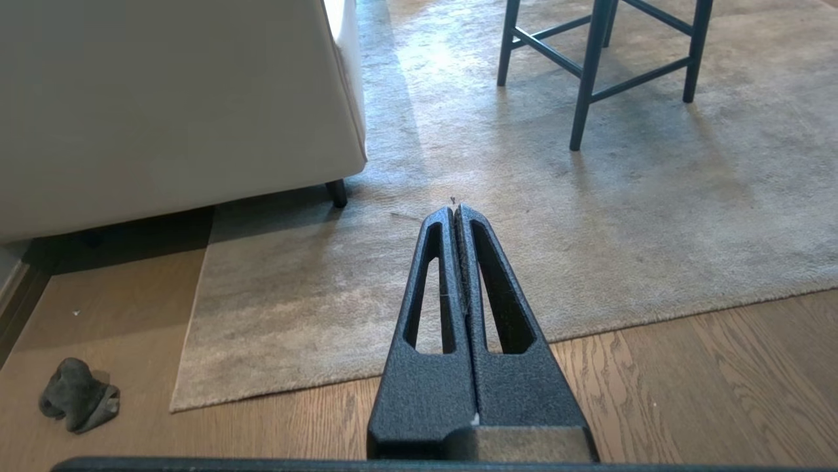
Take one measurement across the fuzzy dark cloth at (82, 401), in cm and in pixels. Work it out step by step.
Real span ≈ 13.0 cm
Edges: (50, 379), (109, 420)
Span in pixels = √((109 − 50)² + (420 − 379)²) = 72 px
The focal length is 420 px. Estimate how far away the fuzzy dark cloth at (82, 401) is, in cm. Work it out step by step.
Distance from the camera = focal length × real span / span in pixels = 420 × 13.0 / 72 = 75.8 cm
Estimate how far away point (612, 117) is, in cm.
114.7
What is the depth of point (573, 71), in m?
1.002
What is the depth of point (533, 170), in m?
1.054
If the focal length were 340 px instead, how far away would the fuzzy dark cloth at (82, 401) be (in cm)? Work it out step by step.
Distance from the camera = focal length × real span / span in pixels = 340 × 13.0 / 72 = 61.4 cm
